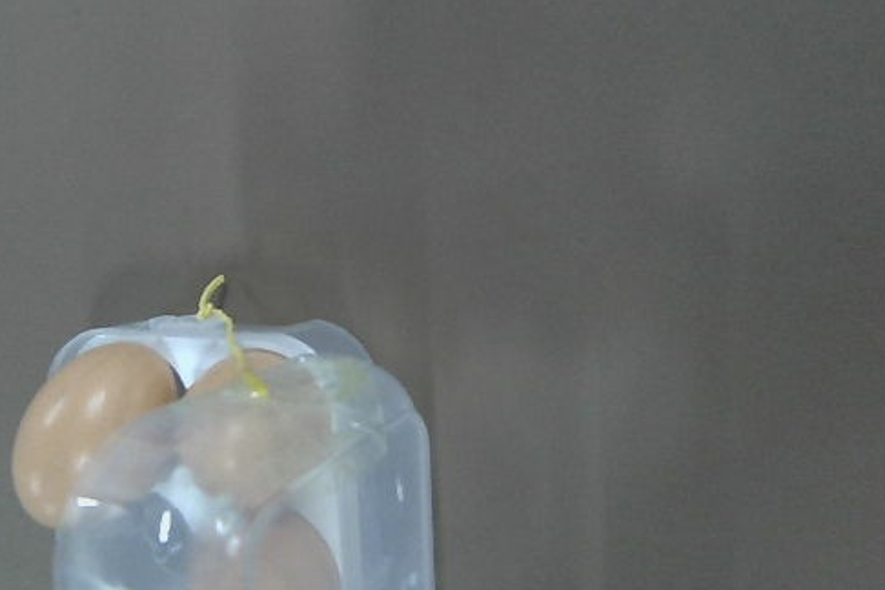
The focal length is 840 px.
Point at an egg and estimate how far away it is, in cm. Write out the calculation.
Position in the image: (115, 381)
Edges: (17, 490), (148, 349)
Span in pixels = √((148 − 17)² + (490 − 349)²) = 192 px
Physical span ≈ 5.4 cm
Distance from the camera = focal length × physical span / span in pixels = 840 × 5.4 / 192 = 23.6 cm
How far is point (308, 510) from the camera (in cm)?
20.7
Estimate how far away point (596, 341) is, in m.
0.233
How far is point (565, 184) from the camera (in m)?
0.232
